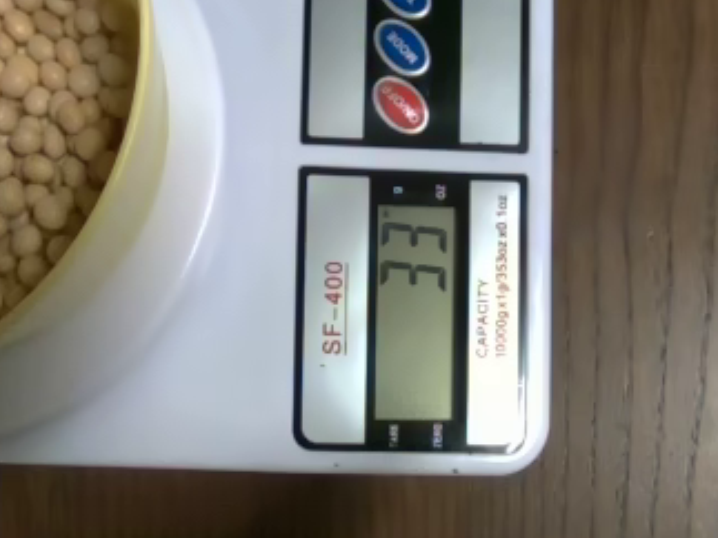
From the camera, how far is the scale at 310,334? 7 in
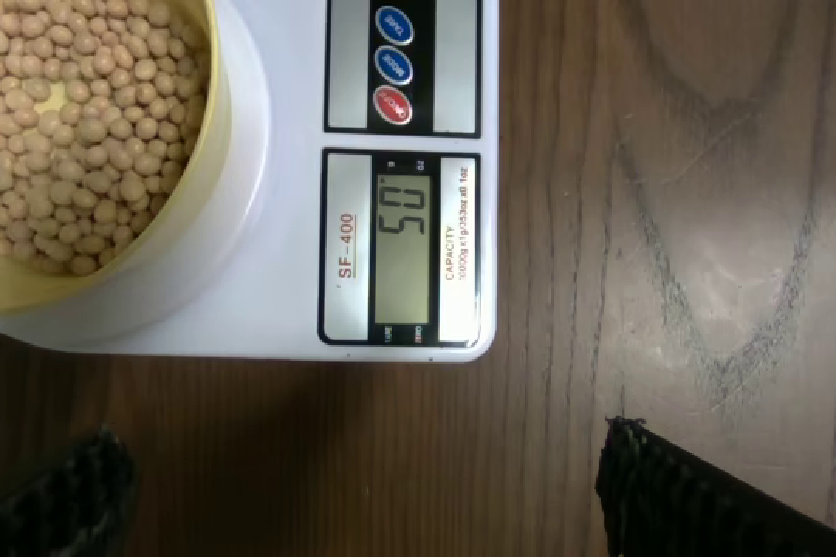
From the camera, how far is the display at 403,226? 7 in
